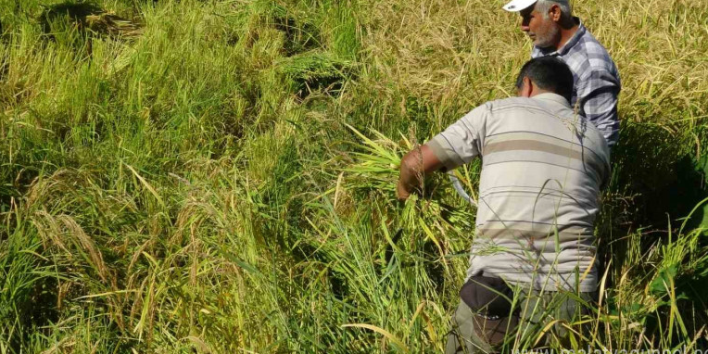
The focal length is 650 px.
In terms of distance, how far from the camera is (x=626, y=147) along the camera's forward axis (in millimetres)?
3284

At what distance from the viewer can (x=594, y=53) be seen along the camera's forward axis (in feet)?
9.90

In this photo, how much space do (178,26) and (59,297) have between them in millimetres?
2825

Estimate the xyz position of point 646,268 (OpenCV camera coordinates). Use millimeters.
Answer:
(1224, 382, 2732)

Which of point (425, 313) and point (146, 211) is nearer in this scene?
point (425, 313)

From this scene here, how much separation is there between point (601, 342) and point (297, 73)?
293 centimetres

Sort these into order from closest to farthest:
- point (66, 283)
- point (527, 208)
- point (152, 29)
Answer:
point (527, 208) → point (66, 283) → point (152, 29)

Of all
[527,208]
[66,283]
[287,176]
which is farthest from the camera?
[287,176]

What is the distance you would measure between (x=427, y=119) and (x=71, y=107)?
6.53 ft

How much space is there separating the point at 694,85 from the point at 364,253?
2.38 meters

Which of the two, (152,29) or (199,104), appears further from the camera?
(152,29)

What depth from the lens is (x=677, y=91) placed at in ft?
11.8

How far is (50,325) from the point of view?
239 centimetres

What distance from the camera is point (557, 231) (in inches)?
77.9

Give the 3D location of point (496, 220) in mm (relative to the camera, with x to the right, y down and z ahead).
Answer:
(457, 138, 2093)

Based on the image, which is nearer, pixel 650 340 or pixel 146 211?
pixel 650 340

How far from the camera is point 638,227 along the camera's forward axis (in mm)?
3003

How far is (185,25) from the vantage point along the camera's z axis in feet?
15.8

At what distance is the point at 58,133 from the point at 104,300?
1393 millimetres

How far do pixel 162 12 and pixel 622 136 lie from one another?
138 inches

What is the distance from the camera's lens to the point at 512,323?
6.47ft

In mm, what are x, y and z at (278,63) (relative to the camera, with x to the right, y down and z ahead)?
(-537, -807, 4630)

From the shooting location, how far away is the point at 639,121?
11.3 feet
